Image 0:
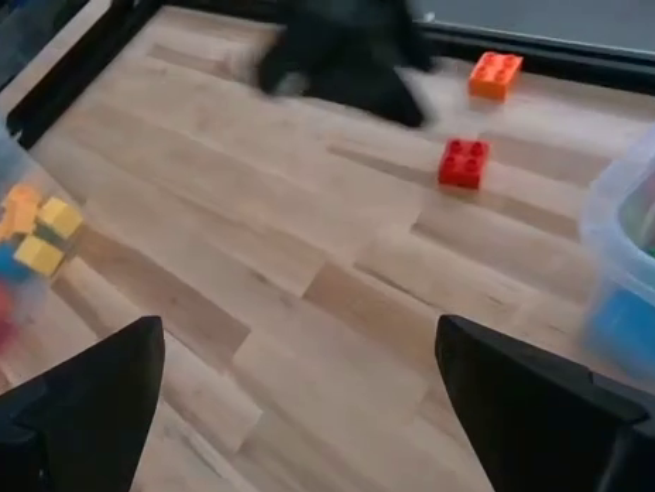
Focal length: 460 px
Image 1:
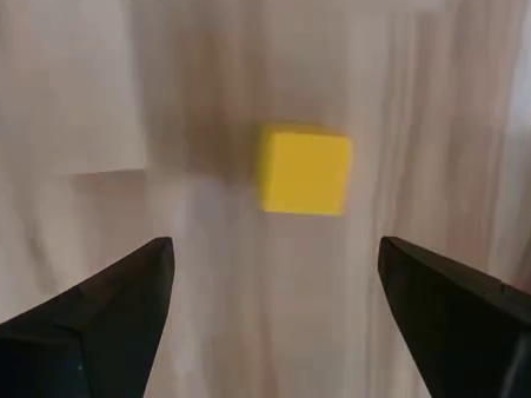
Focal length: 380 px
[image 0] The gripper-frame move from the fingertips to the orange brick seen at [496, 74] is 18 cm to the right, 6 cm up and 32 cm forward.
